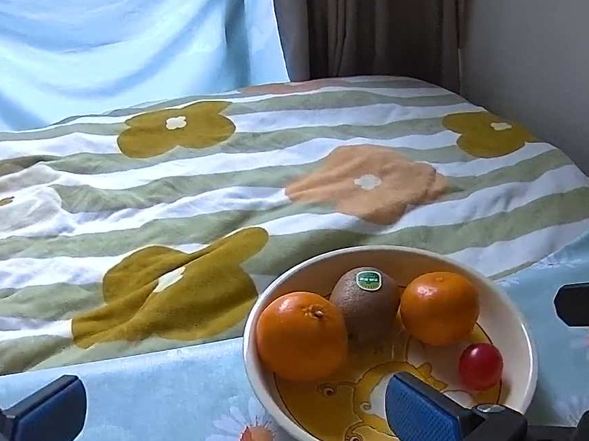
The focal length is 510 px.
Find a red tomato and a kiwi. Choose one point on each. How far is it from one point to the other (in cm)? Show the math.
Red tomato: pixel (480, 364), depth ≈ 30.1 cm
Kiwi: pixel (366, 296), depth ≈ 34.8 cm
Offset across the image ≈ 8.1 cm
Depth offset = 34.8 − 30.1 = 4.7 cm
Distance = √(offset across the image² + depth offset²) = √(8.1² + 4.7²) = 9.4 cm
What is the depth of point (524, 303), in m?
0.38
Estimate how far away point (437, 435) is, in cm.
10.7
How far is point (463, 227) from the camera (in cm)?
75.9
